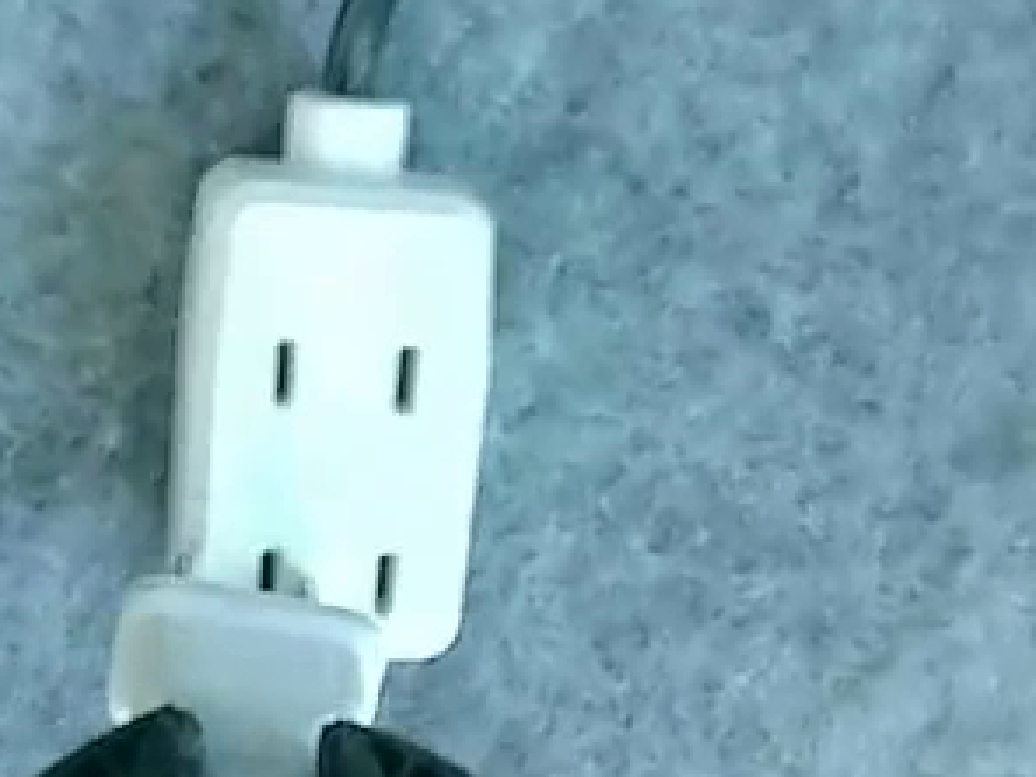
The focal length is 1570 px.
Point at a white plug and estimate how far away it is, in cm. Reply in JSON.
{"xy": [334, 358], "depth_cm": 14.7}
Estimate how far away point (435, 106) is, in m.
0.164
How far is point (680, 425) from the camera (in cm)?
18.1
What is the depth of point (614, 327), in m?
0.176
